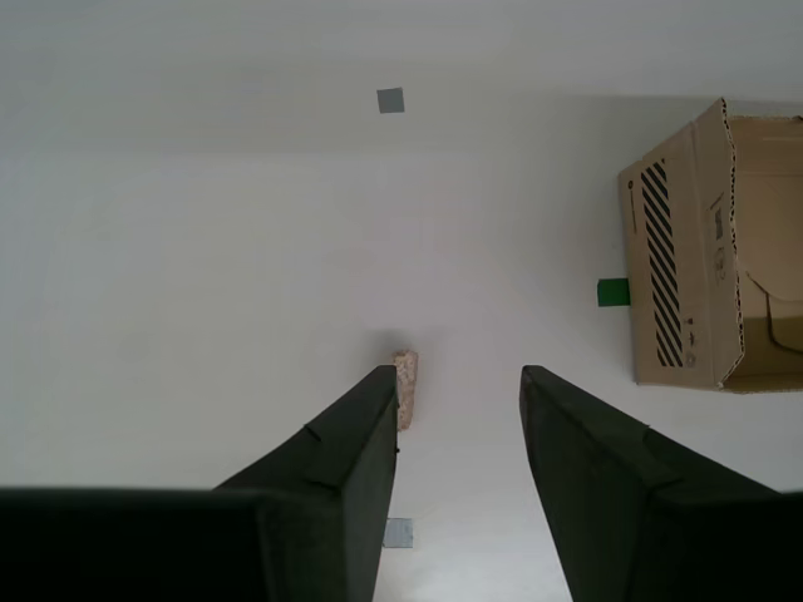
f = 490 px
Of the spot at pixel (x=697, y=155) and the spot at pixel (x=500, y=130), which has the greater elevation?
the spot at pixel (x=697, y=155)

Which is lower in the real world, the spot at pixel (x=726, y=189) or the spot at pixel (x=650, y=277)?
the spot at pixel (x=650, y=277)

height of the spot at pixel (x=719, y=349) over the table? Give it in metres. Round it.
0.12 m

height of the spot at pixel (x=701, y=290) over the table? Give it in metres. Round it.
0.11 m

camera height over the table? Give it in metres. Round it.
0.43 m

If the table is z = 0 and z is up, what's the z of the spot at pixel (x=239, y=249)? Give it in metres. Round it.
0.00 m

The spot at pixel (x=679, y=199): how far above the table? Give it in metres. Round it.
0.09 m

